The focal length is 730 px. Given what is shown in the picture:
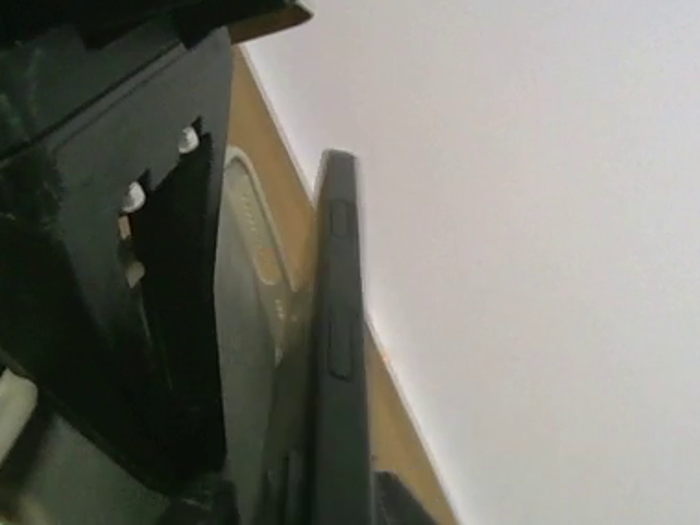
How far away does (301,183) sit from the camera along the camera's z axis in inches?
22.38

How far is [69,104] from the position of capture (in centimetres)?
7.4

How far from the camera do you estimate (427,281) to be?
56.0 centimetres

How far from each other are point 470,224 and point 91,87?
47.2cm

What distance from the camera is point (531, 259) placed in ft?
1.70

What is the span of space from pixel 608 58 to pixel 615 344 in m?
0.19

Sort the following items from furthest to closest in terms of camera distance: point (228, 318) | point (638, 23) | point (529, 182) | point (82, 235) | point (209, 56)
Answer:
point (529, 182), point (638, 23), point (228, 318), point (209, 56), point (82, 235)

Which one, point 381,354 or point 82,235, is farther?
point 381,354

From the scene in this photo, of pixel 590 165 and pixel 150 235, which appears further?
pixel 590 165

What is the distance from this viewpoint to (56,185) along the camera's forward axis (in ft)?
0.23

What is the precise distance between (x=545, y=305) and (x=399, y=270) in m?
0.11

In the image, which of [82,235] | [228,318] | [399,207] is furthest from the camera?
[399,207]

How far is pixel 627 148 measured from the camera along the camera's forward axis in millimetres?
476

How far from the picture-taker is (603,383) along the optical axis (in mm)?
509

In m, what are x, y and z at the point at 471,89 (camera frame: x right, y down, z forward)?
(0.085, -0.122, 0.519)

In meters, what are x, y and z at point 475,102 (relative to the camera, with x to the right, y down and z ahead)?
(0.088, -0.113, 0.519)

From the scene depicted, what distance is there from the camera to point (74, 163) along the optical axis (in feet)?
0.24

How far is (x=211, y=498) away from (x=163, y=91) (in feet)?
0.17

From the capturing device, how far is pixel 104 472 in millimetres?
110

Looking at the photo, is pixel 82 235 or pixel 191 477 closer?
pixel 82 235

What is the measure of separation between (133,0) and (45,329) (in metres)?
0.04

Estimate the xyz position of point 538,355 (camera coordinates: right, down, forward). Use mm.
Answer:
(134, 67, 528)

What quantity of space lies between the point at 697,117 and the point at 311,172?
27.9 cm
